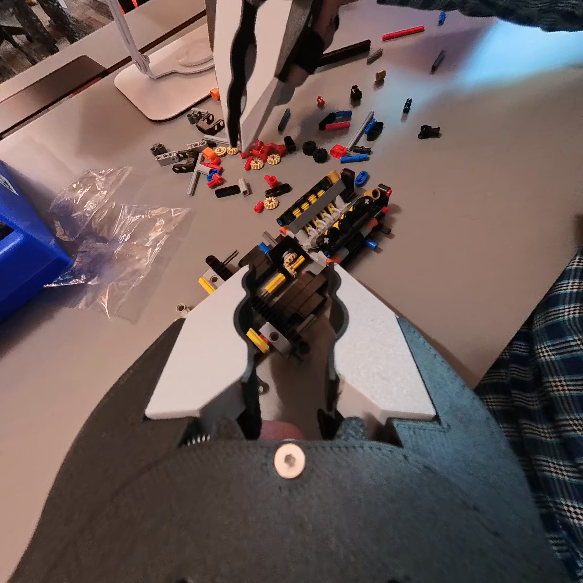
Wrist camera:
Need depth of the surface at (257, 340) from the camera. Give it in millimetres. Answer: roughly 147 millimetres
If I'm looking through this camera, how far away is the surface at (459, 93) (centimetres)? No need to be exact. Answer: roughly 24 centimetres
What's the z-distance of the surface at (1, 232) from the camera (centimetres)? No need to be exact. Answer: roughly 20 centimetres
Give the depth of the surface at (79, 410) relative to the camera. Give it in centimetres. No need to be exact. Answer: roughly 17 centimetres
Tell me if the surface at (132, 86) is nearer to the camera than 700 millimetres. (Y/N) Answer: Y
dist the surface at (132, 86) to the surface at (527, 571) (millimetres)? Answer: roughly 505 millimetres
